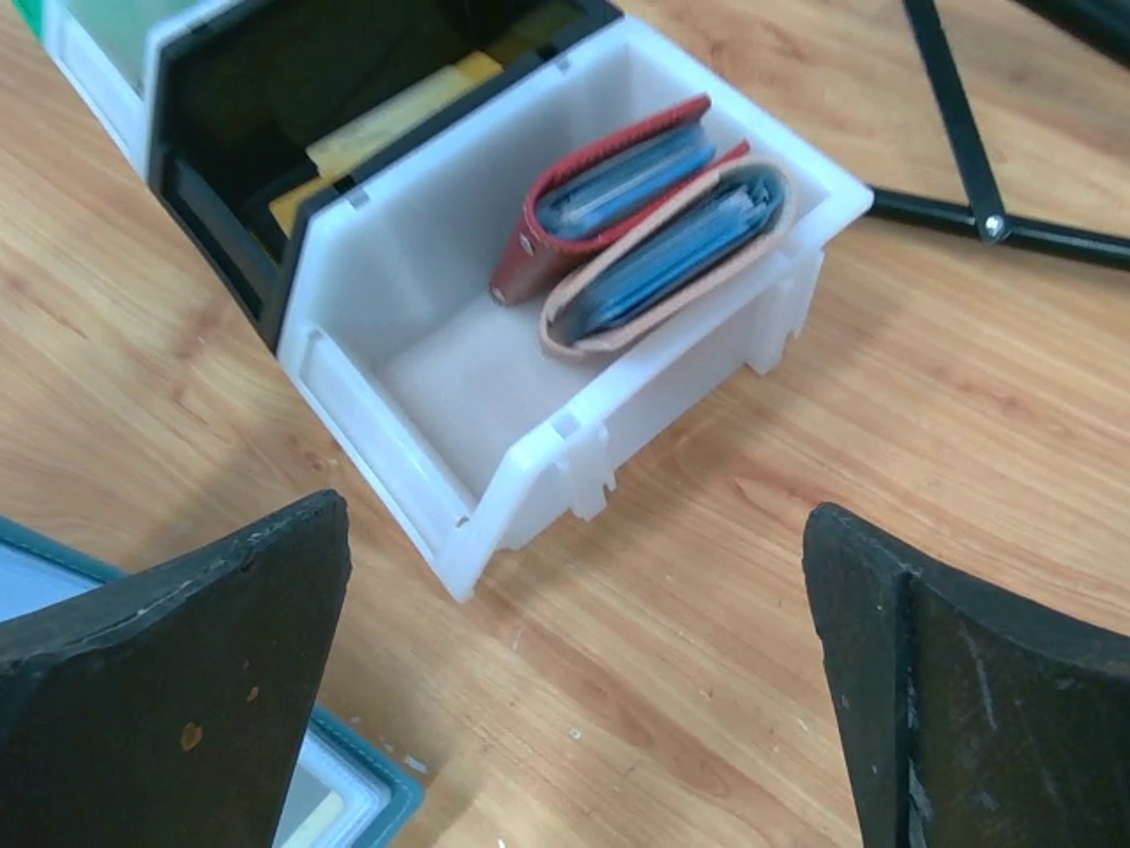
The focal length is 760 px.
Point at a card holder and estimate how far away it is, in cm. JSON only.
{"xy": [719, 221], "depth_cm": 22.6}
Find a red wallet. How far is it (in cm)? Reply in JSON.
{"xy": [542, 257], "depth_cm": 24.9}
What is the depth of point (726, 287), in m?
0.229
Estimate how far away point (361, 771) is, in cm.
21.1
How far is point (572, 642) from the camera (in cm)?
26.4
